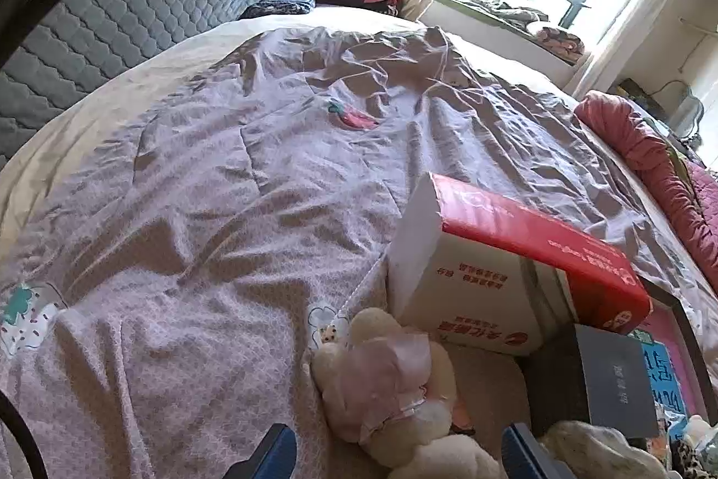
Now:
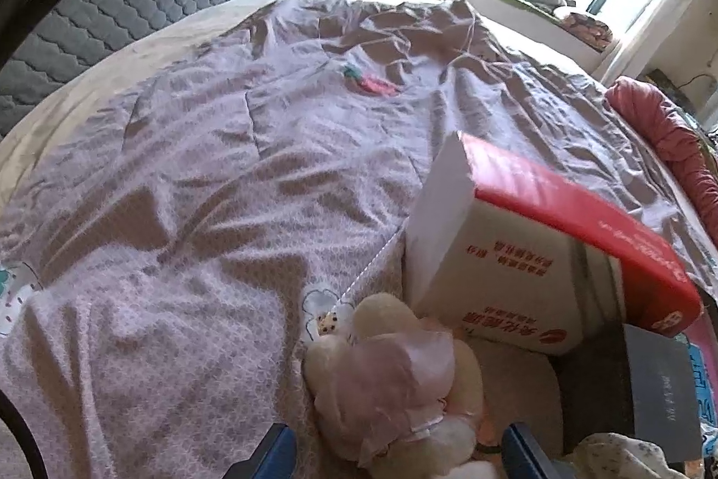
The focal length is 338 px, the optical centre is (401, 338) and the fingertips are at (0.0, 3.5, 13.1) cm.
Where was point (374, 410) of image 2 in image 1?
[370, 397]
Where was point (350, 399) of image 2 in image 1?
[351, 390]
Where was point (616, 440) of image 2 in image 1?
[581, 428]
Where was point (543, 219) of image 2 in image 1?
[498, 244]
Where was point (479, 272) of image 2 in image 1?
[448, 288]
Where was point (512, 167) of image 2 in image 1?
[474, 201]
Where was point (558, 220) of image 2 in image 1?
[511, 244]
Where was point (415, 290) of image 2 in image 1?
[398, 304]
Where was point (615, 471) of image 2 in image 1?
[583, 453]
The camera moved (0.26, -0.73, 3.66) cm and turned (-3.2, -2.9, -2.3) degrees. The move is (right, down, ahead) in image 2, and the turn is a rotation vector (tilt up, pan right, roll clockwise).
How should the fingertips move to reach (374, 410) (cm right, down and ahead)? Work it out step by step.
Match in image 1: (370, 397)
Lens distortion: small
Without the rotation = (370, 397) rotated by (3.2, 2.9, 2.3) degrees = (385, 377)
Parallax in y = 377 - 410 = -33 px
Pixels from centre = 377 - 338 = 39 px
Depth = (focal length · move down - pixels from centre · move ahead) / parallax = (338 · (-0.73) - 39 · 3.66) / (-33) = (-246.74 - 142.74) / (-33) = -389.48 / (-33) = 11.8 cm
Right of the camera = (x - centre x) · depth / focal length = (374 - 401) · 11.8 / 338 = -0.9 cm
Down from the camera = (y - centre y) · depth / focal length = (410 - 338) · 11.8 / 338 = 2.5 cm
From the fingertips = (right, down, depth) - fingertips = (-0.9, 2.5, 11.8) - (0.0, 3.5, 13.1) = (-0.9, -1.0, -1.3) cm
Between the fingers? maybe
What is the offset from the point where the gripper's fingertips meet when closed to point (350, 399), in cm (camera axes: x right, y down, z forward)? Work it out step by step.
Match in image 1: (351, 390)
Lens distortion: small
Without the rotation = (351, 390) rotated by (3.2, 2.9, 2.3) degrees = (367, 369)
Parallax in y = 369 - 399 = -30 px
Pixels from centre = 369 - 338 = 31 px
Depth = (focal length · move down - pixels from centre · move ahead) / parallax = (338 · (-0.73) - 31 · 3.66) / (-30) = (-246.74 - 113.46) / (-30) = -360.2 / (-30) = 12.0 cm
Right of the camera = (x - centre x) · depth / focal length = (350 - 401) · 12.0 / 338 = -1.8 cm
Down from the camera = (y - centre y) · depth / focal length = (399 - 338) · 12.0 / 338 = 2.2 cm
From the fingertips = (right, down, depth) - fingertips = (-1.8, 2.2, 12.0) - (0.0, 3.5, 13.1) = (-1.8, -1.3, -1.1) cm
Between the fingers? maybe
